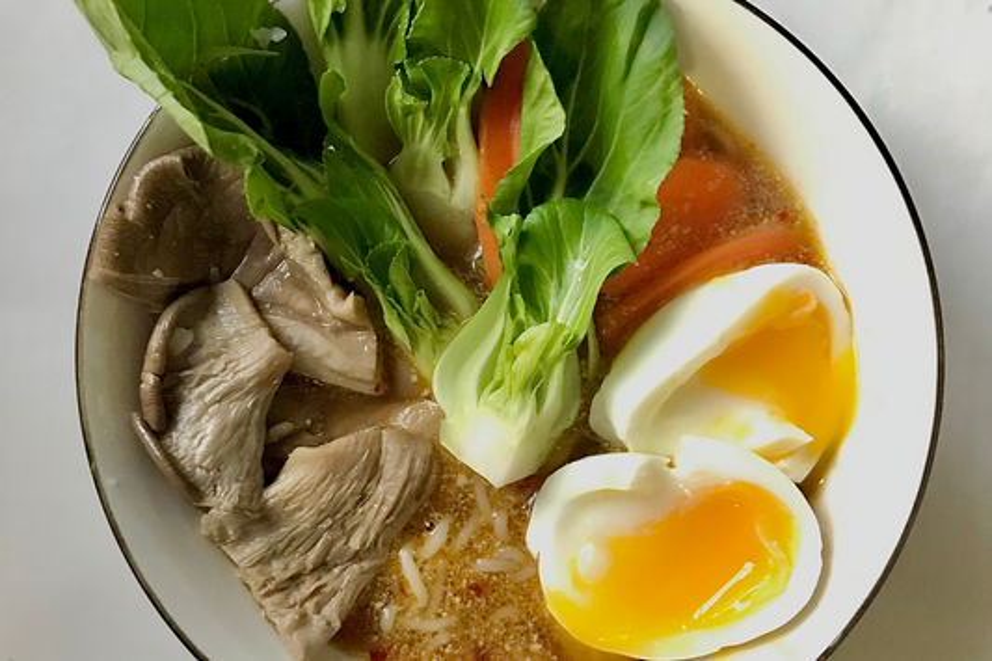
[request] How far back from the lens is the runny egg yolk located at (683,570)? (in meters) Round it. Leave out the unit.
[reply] 0.22
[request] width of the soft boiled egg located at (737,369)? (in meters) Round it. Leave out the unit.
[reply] 0.04
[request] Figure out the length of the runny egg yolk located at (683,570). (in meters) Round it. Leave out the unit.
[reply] 0.05
